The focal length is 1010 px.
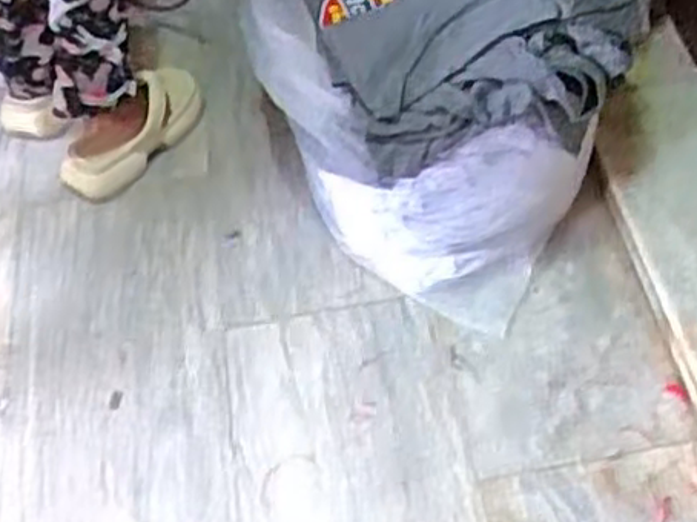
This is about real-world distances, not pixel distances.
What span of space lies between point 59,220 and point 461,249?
0.645 metres

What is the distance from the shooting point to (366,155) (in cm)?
131.8

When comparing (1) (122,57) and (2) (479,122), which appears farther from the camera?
(1) (122,57)

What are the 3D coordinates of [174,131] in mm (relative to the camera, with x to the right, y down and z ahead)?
(-283, -211, 1649)

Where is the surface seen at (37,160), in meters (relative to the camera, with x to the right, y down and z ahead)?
(-0.512, -0.166, 1.687)

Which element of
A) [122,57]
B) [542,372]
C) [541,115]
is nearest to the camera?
[541,115]

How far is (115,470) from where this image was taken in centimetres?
139.1

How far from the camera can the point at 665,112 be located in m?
1.669

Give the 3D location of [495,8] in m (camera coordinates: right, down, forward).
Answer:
(0.187, -0.322, 1.274)

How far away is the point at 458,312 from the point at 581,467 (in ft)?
0.909

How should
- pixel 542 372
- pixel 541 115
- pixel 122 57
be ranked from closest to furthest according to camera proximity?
pixel 541 115 < pixel 542 372 < pixel 122 57

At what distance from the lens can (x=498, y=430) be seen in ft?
4.386

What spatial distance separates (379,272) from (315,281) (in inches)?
3.93

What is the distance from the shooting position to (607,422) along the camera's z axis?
1.317 meters

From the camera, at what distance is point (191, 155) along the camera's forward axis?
1651 mm

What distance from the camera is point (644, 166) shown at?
5.257 ft

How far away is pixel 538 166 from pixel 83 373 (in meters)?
0.699

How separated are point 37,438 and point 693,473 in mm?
878

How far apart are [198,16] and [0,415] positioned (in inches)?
34.35

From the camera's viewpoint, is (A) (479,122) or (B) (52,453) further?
(B) (52,453)

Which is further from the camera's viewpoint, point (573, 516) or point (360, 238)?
point (360, 238)

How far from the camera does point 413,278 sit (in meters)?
1.471

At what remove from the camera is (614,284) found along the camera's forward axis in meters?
1.471
